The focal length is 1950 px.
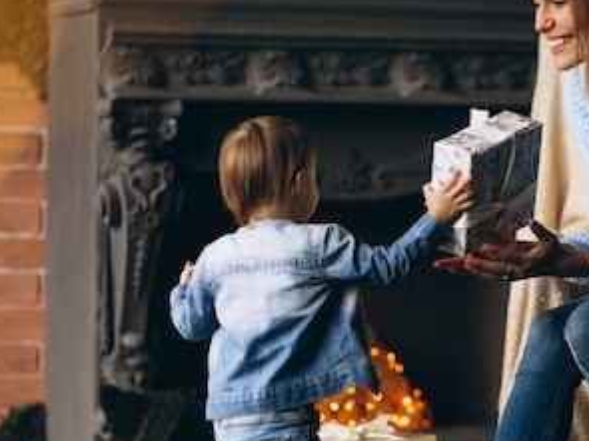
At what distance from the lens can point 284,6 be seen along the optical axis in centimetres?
450

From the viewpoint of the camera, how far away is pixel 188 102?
4.46 m

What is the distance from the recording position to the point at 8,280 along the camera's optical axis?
16.3 feet

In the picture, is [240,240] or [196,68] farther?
[196,68]

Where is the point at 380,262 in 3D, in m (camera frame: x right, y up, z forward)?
(0.13, -0.06, 3.00)

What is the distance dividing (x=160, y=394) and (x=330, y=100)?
0.77 meters

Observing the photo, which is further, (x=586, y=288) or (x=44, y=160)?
(x=44, y=160)

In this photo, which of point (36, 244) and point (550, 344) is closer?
point (550, 344)

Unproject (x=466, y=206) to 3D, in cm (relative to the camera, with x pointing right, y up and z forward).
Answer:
(26, 2, 290)

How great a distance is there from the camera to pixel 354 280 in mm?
3054

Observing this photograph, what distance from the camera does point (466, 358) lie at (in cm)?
494

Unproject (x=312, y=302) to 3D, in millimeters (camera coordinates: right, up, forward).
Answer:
(28, -130, 3090)

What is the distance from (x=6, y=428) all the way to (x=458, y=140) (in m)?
2.32

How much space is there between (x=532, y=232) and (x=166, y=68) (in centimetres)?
168

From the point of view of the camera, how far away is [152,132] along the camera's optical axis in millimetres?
4435

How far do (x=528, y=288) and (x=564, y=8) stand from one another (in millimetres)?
495

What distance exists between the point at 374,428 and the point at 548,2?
0.94 metres

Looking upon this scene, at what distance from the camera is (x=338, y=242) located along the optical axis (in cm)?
306

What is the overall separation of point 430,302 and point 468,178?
6.88 ft

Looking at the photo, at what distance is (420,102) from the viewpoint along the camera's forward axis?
4509 millimetres

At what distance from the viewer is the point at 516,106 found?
459 cm
